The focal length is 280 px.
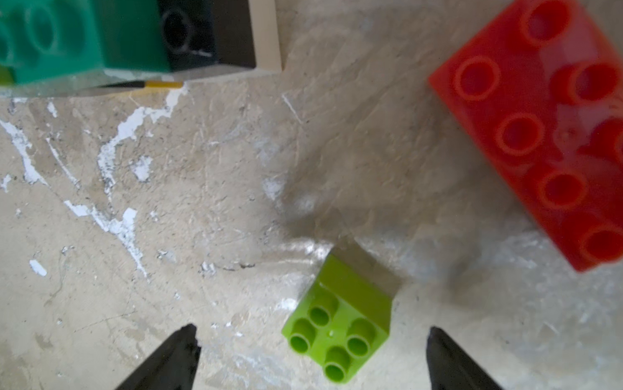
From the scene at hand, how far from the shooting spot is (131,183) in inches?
5.82

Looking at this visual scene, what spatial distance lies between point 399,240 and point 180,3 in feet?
0.33

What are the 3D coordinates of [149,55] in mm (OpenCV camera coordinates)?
(-41, -32, 68)

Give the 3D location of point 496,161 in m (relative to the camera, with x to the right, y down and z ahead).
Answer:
(0.049, -0.008, 0.076)

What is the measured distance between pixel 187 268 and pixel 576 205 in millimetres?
160

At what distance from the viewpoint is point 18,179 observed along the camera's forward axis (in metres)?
0.18

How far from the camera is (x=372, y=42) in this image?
0.09 meters

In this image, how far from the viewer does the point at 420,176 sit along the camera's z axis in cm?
10.1

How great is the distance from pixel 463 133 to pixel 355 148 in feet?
0.12

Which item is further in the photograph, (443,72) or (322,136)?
(322,136)

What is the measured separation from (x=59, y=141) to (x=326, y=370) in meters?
0.18

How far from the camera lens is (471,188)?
9.7 centimetres

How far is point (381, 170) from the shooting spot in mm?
105

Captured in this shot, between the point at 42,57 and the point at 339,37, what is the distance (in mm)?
82

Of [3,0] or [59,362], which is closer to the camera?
[3,0]

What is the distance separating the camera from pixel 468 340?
114 millimetres

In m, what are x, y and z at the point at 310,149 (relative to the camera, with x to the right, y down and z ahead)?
(-0.001, -0.017, 0.111)

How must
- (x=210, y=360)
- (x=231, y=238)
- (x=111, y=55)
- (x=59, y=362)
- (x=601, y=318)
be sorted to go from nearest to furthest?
(x=111, y=55)
(x=601, y=318)
(x=231, y=238)
(x=210, y=360)
(x=59, y=362)

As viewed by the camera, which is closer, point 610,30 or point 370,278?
point 610,30

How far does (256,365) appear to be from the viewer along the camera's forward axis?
157 mm

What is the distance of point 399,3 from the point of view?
8.8 cm

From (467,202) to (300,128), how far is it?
0.07m

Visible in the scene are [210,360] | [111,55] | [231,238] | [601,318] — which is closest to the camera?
[111,55]
